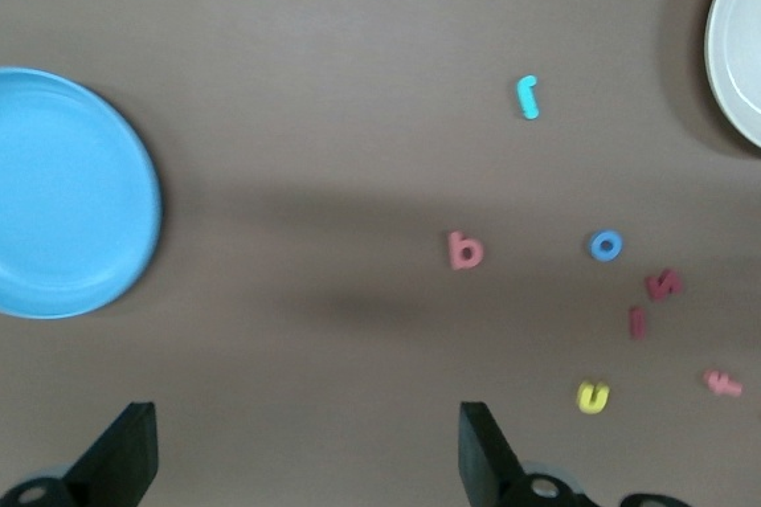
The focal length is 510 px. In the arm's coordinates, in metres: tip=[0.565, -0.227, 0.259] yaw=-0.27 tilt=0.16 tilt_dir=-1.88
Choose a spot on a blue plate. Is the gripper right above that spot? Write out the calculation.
Blue plate: pixel (39, 196)
Spot straight below the gripper: (330, 215)
Gap right in the image: about -0.234 m
Gap up in the image: about 0.022 m
Image right, in the arm's axes = (cos(yaw), sin(yaw)) = (cos(-0.27), sin(-0.27)) = (0.964, -0.267)
Image up, in the arm's axes = (-sin(yaw), cos(yaw)) = (0.267, 0.964)
Move = gap right * image right + gap up * image up = -0.234 * (0.964, -0.267) + 0.022 * (0.267, 0.964) = (-0.220, 0.084) m
Goal = tip + move = (0.565, -0.227) + (-0.220, 0.084) = (0.345, -0.143) m
Length of the move = sqrt((-0.220)^2 + 0.084^2) = 0.235 m
Lined up (within 0.02 m)? 0.235 >= 0.02, so no
